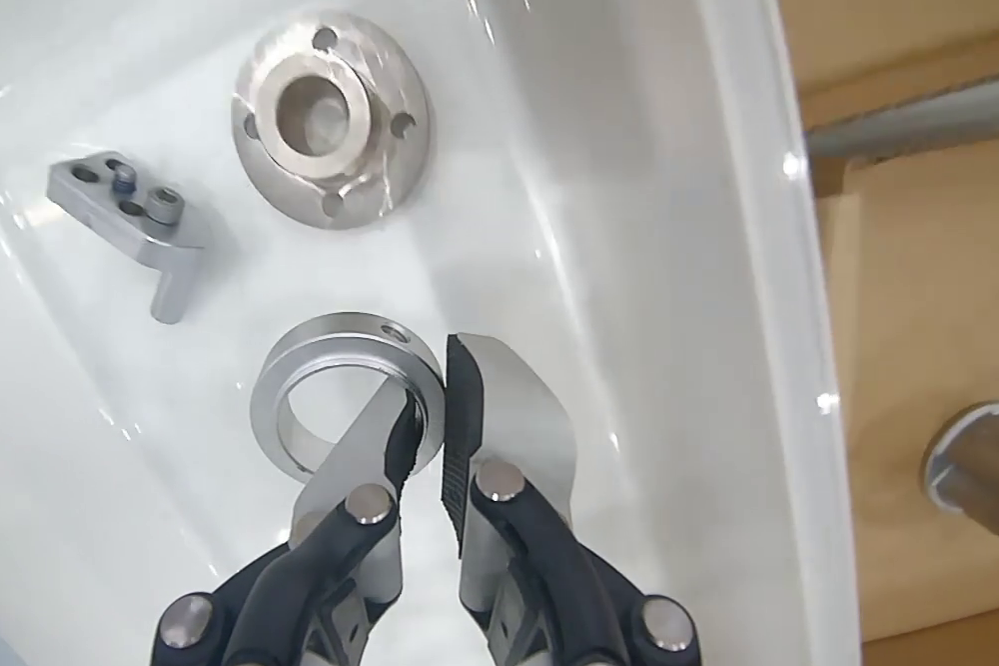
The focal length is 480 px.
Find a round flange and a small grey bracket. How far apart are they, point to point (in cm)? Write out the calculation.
Round flange: at (263, 142), depth ≈ 13.5 cm
Small grey bracket: at (124, 212), depth ≈ 13.7 cm
Gap in the image plane ≈ 4.6 cm
Depth gap = 13.7 − 13.5 = 0.2 cm
Straight-line distance = √(gap in the image plane² + depth gap²) = √(4.6² + 0.2²) = 4.6 cm
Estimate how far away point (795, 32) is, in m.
0.130
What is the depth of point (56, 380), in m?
0.176
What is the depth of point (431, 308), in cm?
16.4
